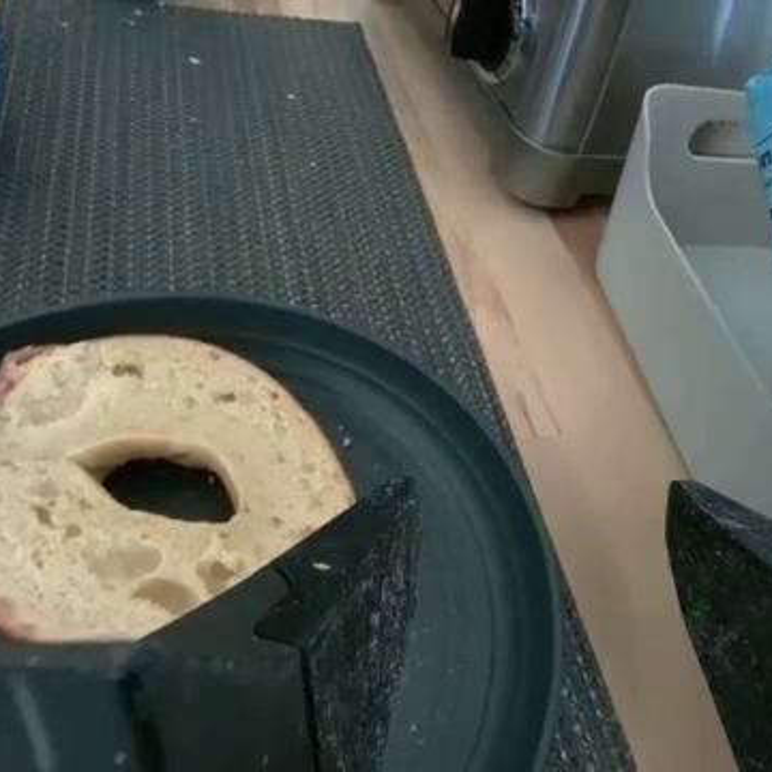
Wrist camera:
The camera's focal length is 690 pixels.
If one arm comes in from the left edge of the photo and another from the right, which arm is farther from the bagel, left or right? Return JSON.
=> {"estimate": "right"}
Would turning the camera left reduce the error in centring the bagel? Return JSON.
=> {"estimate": "yes"}
